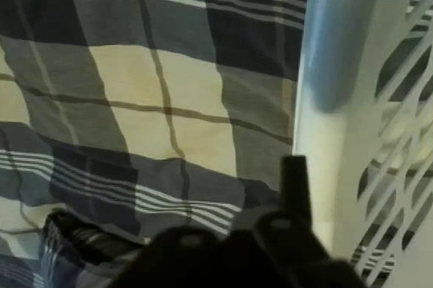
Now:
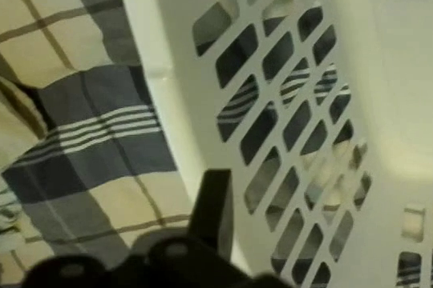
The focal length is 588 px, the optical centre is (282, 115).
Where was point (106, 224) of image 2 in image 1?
[98, 91]
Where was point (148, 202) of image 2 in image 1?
[159, 85]
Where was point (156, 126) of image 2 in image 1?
[203, 2]
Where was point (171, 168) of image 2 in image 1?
[202, 56]
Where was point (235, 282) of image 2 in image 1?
on the gripper
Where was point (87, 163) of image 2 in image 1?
[96, 15]
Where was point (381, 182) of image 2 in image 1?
out of view
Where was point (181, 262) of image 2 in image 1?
on the gripper
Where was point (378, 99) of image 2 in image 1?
out of view
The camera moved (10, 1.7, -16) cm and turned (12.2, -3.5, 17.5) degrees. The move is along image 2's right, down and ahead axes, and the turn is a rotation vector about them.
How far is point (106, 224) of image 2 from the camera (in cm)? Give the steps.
Same point in image 1: (98, 91)
Lens distortion: small
With the camera's turn undone = (98, 91) rotated by (-12.2, 3.5, -17.5) degrees = (153, 267)
Shift in x = 153 - 106 = 47 px
Pixels from centre = 153 - 282 = -129 px
Depth = (focal length * move right - pixels from centre * move ahead) / shift = (588 * 10 - (-129) * (-16)) / 47 = (5880 - 2064) / 47 = 3816 / 47 = 81.2 cm
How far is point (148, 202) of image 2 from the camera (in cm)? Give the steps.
Same point in image 1: (159, 85)
Lens distortion: small
With the camera's turn undone = (159, 85) rotated by (-12.2, 3.5, -17.5) degrees = (210, 242)
Shift in x = 210 - 148 = 62 px
Pixels from centre = 210 - 282 = -72 px
Depth = (focal length * move right - pixels from centre * move ahead) / shift = (588 * 10 - (-72) * (-16)) / 62 = (5880 - 1152) / 62 = 4728 / 62 = 76.3 cm
